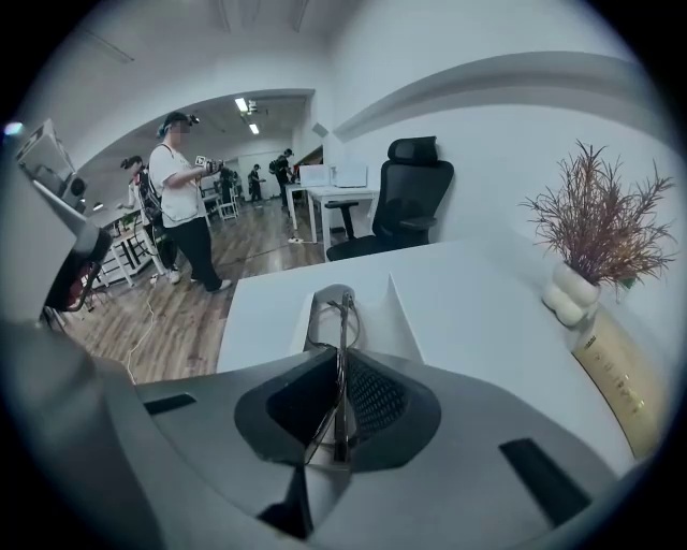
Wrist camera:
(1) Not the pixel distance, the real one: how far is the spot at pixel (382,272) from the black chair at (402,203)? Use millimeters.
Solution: 898 millimeters
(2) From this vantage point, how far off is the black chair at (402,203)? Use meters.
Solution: 0.976 meters
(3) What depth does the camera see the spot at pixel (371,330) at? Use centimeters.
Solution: 17.2 centimeters
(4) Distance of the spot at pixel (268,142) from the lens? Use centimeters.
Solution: 380.6 centimeters
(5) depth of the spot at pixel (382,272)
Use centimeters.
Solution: 26.8 centimeters
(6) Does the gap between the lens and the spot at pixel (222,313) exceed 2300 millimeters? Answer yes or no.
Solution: no
